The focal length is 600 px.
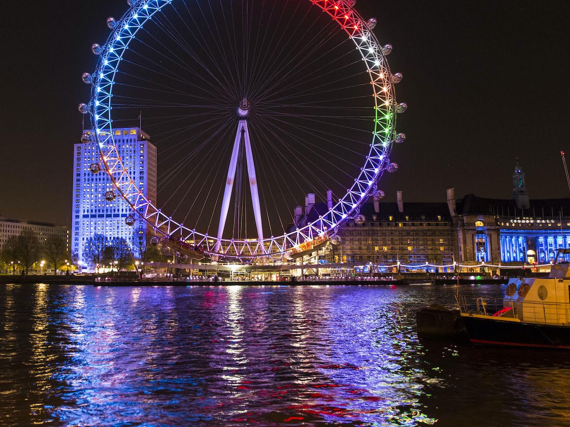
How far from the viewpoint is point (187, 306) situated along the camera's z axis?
58291 mm

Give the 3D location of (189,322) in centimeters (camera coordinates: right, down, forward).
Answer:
(-663, 755, 4140)

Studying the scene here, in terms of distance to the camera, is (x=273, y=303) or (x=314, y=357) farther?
(x=273, y=303)

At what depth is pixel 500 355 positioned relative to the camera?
27.6m

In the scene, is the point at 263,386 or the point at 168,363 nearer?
the point at 263,386

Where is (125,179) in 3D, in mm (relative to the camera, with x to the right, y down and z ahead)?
(-18133, -3836, 66249)

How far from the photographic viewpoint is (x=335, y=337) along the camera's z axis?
33.5m

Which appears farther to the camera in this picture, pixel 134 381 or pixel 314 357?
pixel 314 357

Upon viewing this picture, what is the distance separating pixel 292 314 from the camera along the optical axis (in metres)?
49.4

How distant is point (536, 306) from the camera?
96.6ft

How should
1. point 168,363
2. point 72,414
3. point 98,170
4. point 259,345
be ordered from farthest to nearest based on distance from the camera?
point 98,170, point 259,345, point 168,363, point 72,414

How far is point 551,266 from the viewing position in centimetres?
3083

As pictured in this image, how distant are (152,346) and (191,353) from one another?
2.93 meters

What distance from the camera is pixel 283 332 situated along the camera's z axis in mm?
35721

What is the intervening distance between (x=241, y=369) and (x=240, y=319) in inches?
857

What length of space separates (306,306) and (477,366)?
3533 centimetres

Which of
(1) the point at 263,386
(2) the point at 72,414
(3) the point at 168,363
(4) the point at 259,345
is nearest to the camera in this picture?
(2) the point at 72,414

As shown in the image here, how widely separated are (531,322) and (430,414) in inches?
573

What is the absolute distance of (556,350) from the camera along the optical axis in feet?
93.8

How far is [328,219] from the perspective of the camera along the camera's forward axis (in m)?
70.6

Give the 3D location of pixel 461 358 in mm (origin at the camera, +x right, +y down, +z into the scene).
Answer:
(7459, 6151, 26605)

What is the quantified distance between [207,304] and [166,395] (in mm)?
45636

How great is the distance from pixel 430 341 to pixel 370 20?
40.5m
